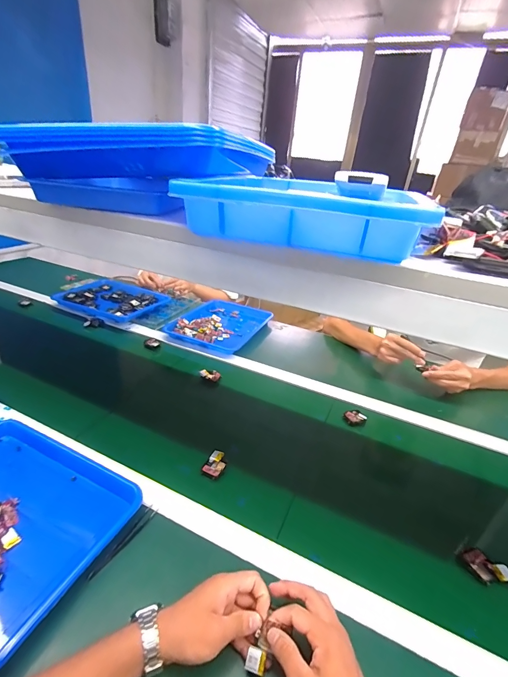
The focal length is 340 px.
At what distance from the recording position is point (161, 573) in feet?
1.449

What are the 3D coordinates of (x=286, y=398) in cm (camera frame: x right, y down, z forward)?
(7.8, 14.4, 79.6)

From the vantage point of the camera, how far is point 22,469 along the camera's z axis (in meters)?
0.530

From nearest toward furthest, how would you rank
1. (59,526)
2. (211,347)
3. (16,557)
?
(16,557) → (59,526) → (211,347)

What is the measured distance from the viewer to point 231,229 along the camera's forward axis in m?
0.295

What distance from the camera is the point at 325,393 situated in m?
0.806

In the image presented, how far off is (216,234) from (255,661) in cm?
43.2

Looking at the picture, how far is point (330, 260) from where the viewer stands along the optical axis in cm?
28.8

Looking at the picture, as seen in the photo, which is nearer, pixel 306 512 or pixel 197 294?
pixel 306 512

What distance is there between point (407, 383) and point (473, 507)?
0.375 m

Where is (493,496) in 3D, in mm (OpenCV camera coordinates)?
(640, 424, 897)

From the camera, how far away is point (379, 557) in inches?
19.41

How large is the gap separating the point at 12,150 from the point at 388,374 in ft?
3.536

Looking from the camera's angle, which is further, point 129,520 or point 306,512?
point 306,512

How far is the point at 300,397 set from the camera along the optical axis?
0.801 metres

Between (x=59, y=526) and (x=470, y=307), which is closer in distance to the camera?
(x=470, y=307)

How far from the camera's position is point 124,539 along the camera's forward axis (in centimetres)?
45.5

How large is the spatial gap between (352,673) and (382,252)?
14.95 inches

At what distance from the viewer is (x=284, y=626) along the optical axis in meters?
0.351

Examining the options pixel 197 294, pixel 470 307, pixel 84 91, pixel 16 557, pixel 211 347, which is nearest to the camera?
pixel 470 307

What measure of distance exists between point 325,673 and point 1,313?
156.7 cm

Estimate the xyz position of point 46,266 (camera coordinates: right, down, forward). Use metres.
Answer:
(-0.967, -0.336, 1.561)

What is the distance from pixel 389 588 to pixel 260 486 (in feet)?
0.745
